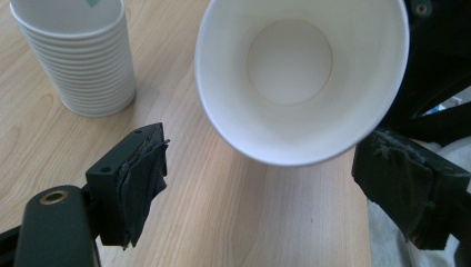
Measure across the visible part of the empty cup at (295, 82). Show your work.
True size ~ 7.1 cm
Edges: (197, 82), (400, 82)
Size in the image = 400 - 197 = 203 px
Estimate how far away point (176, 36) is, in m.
0.33
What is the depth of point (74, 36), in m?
0.16
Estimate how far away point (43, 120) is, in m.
0.22
